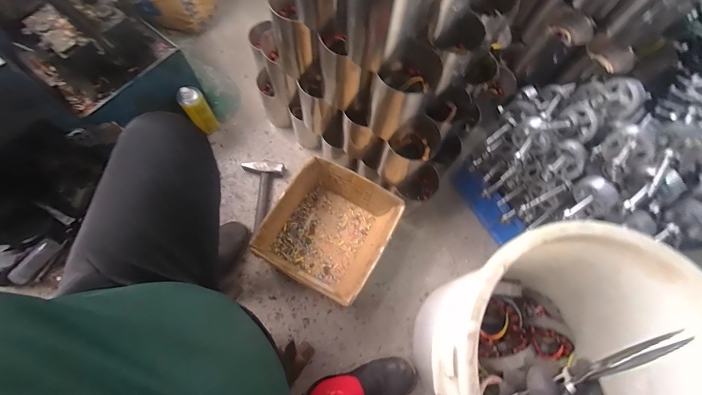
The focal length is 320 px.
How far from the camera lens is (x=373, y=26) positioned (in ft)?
1.722

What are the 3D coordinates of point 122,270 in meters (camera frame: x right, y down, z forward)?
(-0.342, 0.110, 0.478)

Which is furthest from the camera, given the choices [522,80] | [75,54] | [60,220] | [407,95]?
[522,80]

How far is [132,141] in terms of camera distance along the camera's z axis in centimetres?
48.9

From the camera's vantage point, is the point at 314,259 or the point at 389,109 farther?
the point at 314,259

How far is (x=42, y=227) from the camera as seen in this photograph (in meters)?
0.826

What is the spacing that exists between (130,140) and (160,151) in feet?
0.137

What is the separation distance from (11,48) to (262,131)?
562 millimetres

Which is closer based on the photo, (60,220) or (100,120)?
(100,120)

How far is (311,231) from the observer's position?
35.97 inches

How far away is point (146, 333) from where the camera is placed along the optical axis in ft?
1.027

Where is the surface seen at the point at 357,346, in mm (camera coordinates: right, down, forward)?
(17, 392, 839)

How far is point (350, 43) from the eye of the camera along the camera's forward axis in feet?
1.763

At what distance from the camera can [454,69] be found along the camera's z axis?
2.209ft

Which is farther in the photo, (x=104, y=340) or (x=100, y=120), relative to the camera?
(x=100, y=120)

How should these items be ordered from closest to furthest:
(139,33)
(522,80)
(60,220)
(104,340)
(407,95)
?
(104,340), (407,95), (139,33), (60,220), (522,80)

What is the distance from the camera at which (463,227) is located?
3.081ft

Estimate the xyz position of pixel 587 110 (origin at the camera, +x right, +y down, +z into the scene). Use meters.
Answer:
(0.474, -0.173, 0.639)

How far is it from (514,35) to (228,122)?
994mm

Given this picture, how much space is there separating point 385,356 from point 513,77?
906 mm

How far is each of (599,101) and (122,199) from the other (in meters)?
0.858

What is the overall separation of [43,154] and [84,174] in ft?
0.365

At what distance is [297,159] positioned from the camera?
3.378 feet
